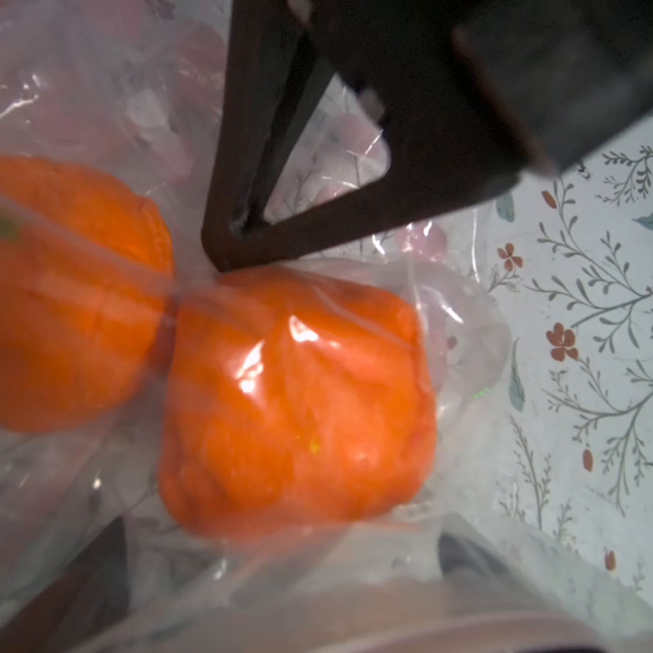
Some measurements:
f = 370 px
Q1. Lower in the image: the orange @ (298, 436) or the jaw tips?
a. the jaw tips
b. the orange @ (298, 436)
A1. a

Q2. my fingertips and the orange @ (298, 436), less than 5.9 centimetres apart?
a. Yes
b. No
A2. a

